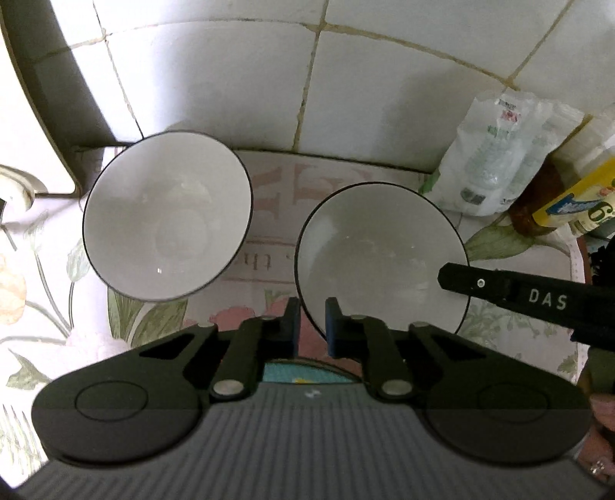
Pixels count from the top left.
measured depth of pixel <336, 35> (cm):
14.2
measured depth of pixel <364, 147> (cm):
24.3
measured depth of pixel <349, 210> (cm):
18.5
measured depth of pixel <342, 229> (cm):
19.0
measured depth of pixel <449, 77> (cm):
16.3
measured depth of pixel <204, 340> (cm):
8.1
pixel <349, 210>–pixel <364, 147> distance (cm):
8.8
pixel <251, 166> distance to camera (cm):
23.3
